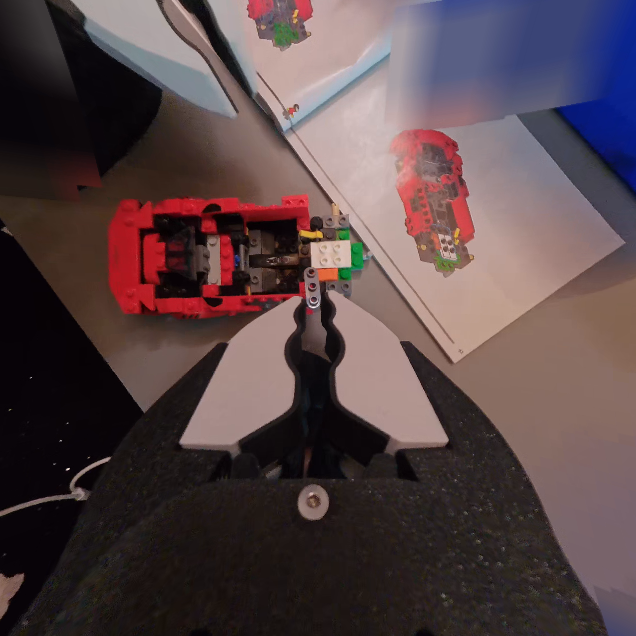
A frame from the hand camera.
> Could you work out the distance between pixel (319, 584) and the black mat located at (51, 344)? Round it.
9 inches
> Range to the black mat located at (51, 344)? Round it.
7 inches
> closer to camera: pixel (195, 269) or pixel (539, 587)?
pixel (539, 587)
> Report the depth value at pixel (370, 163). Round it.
7 inches
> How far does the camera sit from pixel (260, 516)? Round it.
2 inches
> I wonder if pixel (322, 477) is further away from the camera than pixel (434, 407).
yes
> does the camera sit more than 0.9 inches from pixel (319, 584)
yes
